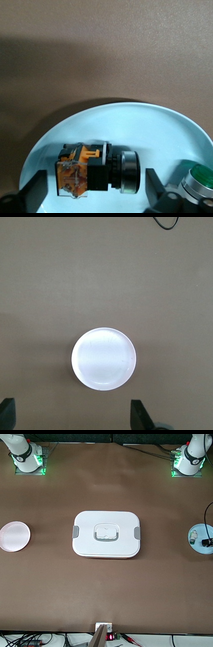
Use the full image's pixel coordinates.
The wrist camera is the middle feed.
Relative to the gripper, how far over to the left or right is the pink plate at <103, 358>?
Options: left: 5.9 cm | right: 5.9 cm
right: 5.9 cm
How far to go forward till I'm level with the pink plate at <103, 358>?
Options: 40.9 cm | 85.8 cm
40.9 cm
